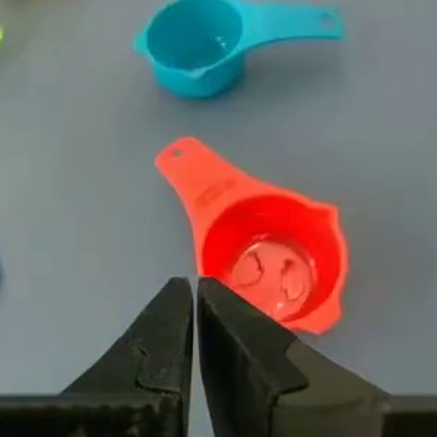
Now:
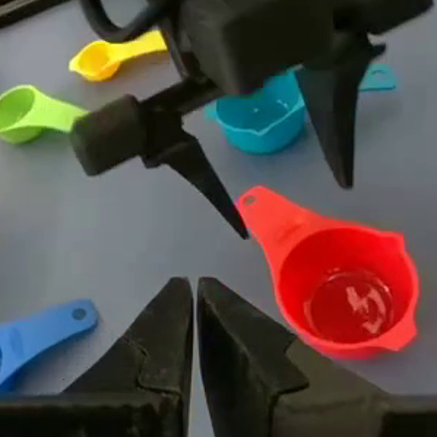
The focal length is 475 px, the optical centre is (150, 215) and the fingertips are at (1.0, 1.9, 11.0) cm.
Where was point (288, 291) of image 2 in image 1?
[211, 255]
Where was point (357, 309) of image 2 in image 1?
[279, 280]
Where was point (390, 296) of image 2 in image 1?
[315, 271]
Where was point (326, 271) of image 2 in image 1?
[252, 237]
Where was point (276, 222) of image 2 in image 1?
[205, 181]
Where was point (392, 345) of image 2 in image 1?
[315, 328]
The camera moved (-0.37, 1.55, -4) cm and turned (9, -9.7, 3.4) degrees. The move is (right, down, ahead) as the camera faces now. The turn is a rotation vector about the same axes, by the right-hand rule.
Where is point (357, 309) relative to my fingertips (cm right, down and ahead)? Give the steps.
Match in image 1: (279, 280)
Lens distortion: small
With the camera's turn undone = (279, 280) rotated by (-9, 9.7, -3.4) degrees = (383, 354)
Disparity in y = 354 - 309 = 45 px
Pixels from centre = 354 - 215 = 139 px
Depth = (focal length × move down - pixels from centre × move ahead) / disparity = (475 × 1.55 - 139 × (-4)) / 45 = (736.25 - (-556)) / 45 = 1292.25 / 45 = 28.7 cm
Right of the camera = (x - centre x) × depth / focal length = (357 - 150) × 28.7 / 475 = 12.5 cm
Down from the camera = (y - centre y) × depth / focal length = (309 - 215) × 28.7 / 475 = 5.7 cm
From the fingertips = (right, down, depth) - fingertips = (12.5, 5.7, 28.7) - (1.0, 1.9, 11.0) = (11.5, 3.8, 17.7) cm
Between the fingers? no
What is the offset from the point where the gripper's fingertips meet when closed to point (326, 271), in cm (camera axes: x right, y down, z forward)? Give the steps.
Match in image 1: (252, 237)
Lens distortion: small
With the camera's turn undone = (252, 237) rotated by (-9, 9.7, -3.4) degrees = (347, 307)
Disparity in y = 307 - 271 = 36 px
Pixels from centre = 307 - 215 = 92 px
Depth = (focal length × move down - pixels from centre × move ahead) / disparity = (475 × 1.55 - 92 × (-4)) / 36 = (736.25 - (-368)) / 36 = 1104.25 / 36 = 30.7 cm
Right of the camera = (x - centre x) × depth / focal length = (326 - 150) × 30.7 / 475 = 11.4 cm
Down from the camera = (y - centre y) × depth / focal length = (271 - 215) × 30.7 / 475 = 3.6 cm
From the fingertips = (right, down, depth) - fingertips = (11.4, 3.6, 30.7) - (1.0, 1.9, 11.0) = (10.4, 1.7, 19.7) cm
Between the fingers? no
